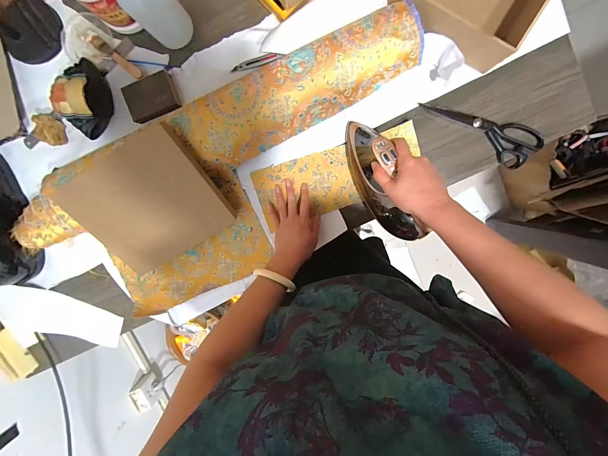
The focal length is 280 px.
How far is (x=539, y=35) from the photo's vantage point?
51.2 cm

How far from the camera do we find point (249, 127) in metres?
0.515

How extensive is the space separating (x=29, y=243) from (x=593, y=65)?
7.390ft

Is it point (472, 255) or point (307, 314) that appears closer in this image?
point (307, 314)

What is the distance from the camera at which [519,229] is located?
47.45 inches

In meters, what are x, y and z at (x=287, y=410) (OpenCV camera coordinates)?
(-0.011, 0.116, 0.176)

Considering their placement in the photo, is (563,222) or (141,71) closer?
(141,71)

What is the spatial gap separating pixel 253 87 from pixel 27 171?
1.782ft

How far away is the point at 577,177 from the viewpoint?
3.199 feet

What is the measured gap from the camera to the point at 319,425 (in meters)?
0.163

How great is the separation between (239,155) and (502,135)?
20.73 inches

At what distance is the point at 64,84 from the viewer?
51.4 centimetres

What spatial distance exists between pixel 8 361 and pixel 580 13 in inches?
94.10

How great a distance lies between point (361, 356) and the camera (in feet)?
0.732

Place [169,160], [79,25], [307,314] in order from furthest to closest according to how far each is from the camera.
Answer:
[79,25]
[169,160]
[307,314]

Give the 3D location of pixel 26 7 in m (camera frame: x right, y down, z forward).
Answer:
(-0.561, -0.445, 0.559)

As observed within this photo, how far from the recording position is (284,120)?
52.0 cm

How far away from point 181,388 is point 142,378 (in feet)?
2.717

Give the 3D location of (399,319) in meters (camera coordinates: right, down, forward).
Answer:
(0.092, 0.087, 0.265)

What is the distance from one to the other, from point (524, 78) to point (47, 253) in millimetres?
1059

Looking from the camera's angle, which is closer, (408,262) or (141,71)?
(141,71)

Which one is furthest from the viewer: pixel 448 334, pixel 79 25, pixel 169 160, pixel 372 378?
pixel 79 25

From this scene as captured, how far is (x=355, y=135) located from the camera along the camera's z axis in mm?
530
